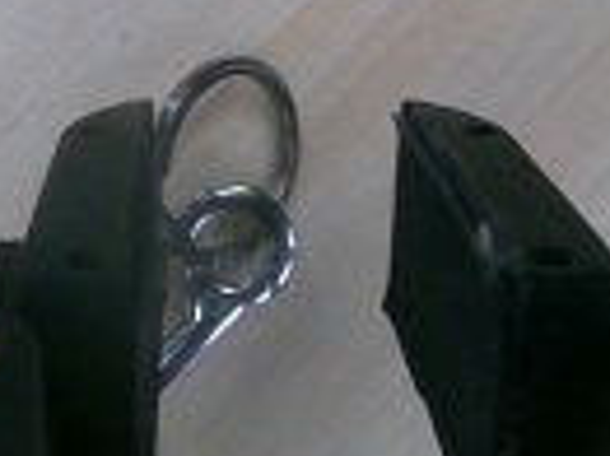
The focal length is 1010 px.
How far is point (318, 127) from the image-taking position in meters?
0.16

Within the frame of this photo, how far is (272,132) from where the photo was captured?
0.15 metres

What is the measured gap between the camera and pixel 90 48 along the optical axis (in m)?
0.15

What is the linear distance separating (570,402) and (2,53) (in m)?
0.10

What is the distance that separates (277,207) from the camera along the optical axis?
15.4cm

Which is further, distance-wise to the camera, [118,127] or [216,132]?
[216,132]

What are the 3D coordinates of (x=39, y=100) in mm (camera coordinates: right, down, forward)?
(-40, -19, 146)

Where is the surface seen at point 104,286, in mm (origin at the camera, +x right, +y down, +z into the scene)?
(-15, 4, 75)

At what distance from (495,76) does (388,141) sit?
0.81 inches

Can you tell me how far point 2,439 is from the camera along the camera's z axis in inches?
2.43

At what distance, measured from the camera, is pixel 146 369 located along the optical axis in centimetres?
8.0

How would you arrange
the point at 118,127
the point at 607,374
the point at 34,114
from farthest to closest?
the point at 34,114, the point at 118,127, the point at 607,374

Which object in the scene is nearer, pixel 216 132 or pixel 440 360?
pixel 440 360

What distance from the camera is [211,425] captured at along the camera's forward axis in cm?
15.7

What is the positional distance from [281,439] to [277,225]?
0.03 meters

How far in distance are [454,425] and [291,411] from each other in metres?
0.07

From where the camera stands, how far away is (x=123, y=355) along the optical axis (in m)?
0.07
